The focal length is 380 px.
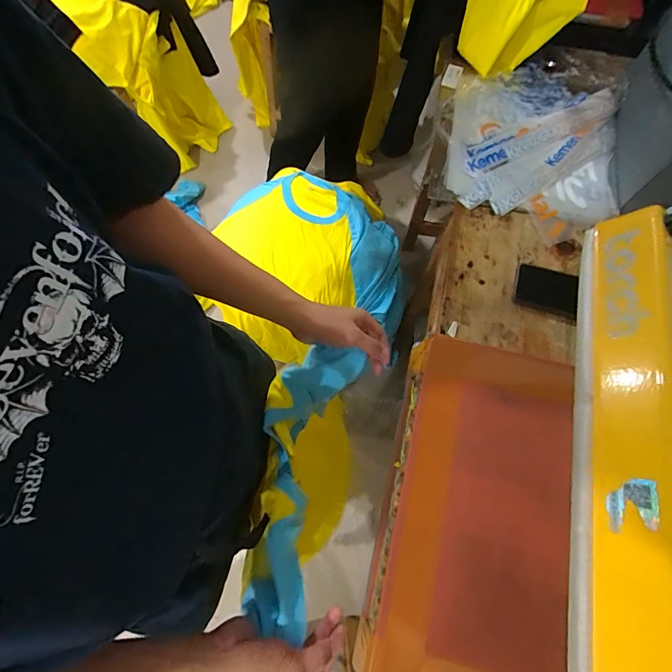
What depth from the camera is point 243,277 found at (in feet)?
1.39

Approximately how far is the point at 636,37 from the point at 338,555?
145.7 cm

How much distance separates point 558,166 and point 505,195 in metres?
0.12

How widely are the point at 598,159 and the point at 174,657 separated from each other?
956 millimetres

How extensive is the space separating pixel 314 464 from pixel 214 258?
0.67m

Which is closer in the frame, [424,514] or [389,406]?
[424,514]

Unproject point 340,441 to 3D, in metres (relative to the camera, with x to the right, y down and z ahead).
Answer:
(0.011, 0.264, 0.942)

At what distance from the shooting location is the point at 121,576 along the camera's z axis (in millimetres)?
325

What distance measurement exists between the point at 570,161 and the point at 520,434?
1.841 ft

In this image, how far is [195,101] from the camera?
1.60m

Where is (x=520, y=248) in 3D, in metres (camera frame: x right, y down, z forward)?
(0.325, -0.154, 0.666)

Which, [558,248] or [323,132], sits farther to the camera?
[323,132]

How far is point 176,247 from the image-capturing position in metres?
0.40

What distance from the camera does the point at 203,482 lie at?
383 mm

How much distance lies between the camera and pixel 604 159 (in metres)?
0.72

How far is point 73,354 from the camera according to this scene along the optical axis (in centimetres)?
20.1

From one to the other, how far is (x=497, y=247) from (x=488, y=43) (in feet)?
1.44

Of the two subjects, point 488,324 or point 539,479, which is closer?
point 539,479

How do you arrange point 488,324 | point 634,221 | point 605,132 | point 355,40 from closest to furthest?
point 634,221 → point 488,324 → point 605,132 → point 355,40

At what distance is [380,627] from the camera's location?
37.2 cm

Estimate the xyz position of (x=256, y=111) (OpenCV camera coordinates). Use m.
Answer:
(-0.370, -1.040, 1.756)

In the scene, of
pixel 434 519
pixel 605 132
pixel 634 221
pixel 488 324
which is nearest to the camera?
pixel 634 221

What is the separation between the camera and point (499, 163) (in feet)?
2.30
